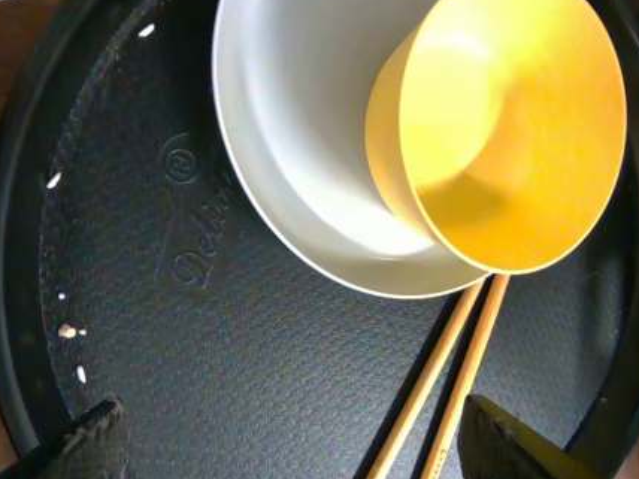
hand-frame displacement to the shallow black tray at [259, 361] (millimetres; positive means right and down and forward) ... (-16, 68, 103)
